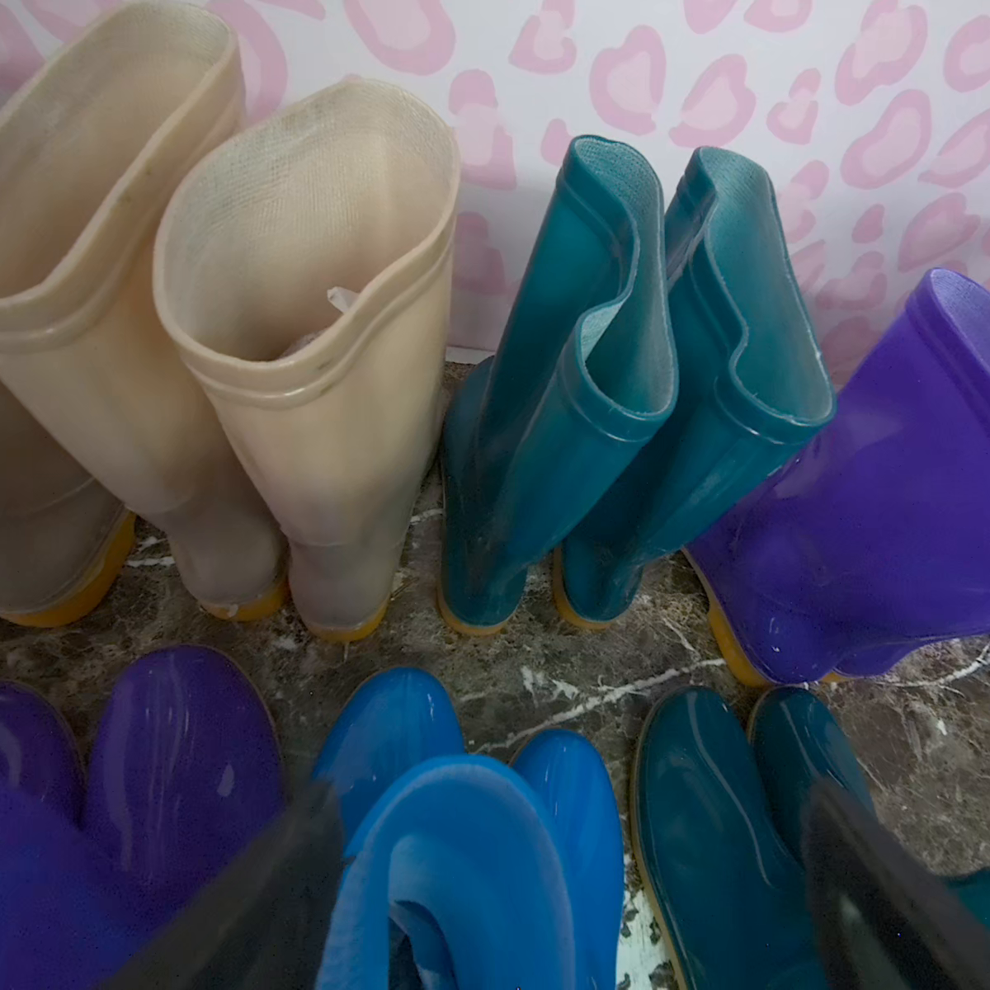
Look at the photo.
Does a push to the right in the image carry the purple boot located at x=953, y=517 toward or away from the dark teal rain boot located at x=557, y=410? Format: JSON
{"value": "away from"}
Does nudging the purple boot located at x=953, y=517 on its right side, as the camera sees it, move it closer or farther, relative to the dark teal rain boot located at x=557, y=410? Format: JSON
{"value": "closer"}
